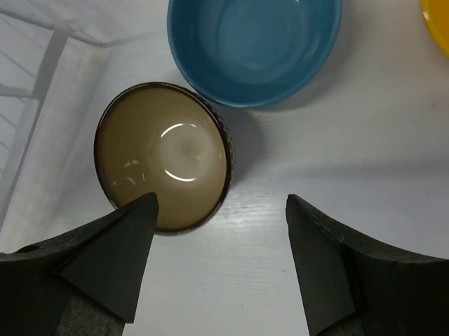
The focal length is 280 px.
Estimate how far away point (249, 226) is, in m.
0.25
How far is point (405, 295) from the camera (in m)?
0.05
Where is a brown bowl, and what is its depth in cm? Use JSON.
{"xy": [163, 143], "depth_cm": 25.0}
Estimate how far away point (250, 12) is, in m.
0.21
